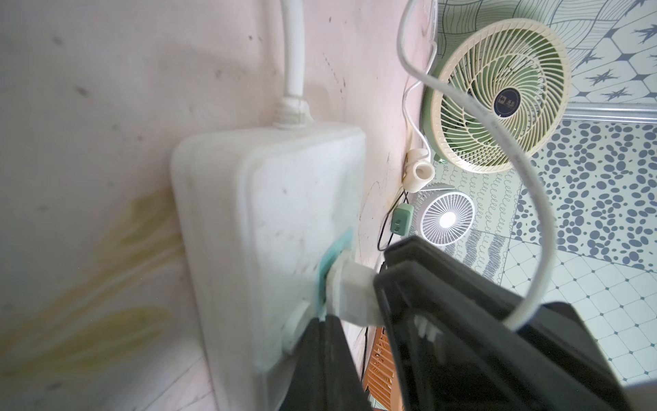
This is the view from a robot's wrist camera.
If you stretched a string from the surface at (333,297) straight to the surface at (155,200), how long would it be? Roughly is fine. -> about 7 cm
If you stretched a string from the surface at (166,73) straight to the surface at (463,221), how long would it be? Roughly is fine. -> about 60 cm
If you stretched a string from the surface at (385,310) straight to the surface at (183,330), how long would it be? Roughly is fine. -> about 7 cm
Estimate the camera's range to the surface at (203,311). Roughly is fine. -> about 8 cm
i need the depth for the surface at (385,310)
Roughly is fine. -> about 9 cm
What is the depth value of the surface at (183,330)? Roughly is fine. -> about 8 cm
